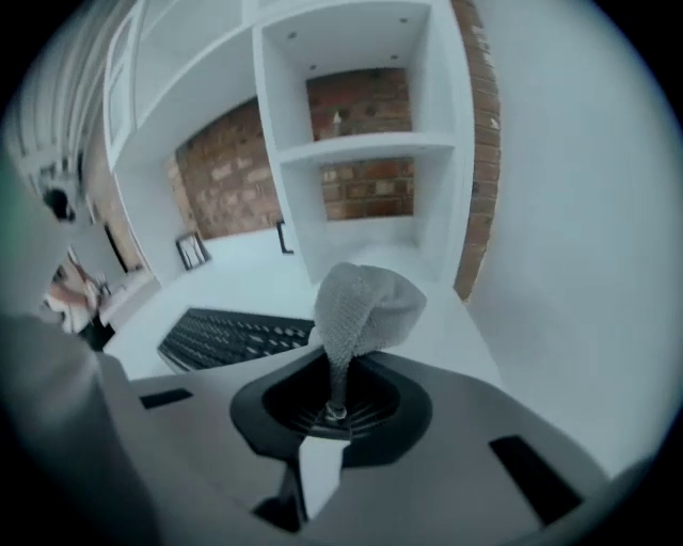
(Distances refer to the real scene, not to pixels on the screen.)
how far apart pixel x=365, y=355 and pixel x=297, y=275
Just about 34 centimetres.

Tell me the distance between pixel x=466, y=211 and pixel x=378, y=350.
My estimate is 25 centimetres.

Between pixel x=466, y=211 and pixel x=203, y=321, how much farther out is the latter?
Depth difference is 6 centimetres.

How much more distant from the viewpoint is pixel x=297, y=275 than pixel x=365, y=355?
32 centimetres farther.

What's the z-distance of pixel x=440, y=261 from the camera?
Depth: 28 centimetres.

depth of pixel x=378, y=350
It's 9 centimetres away.

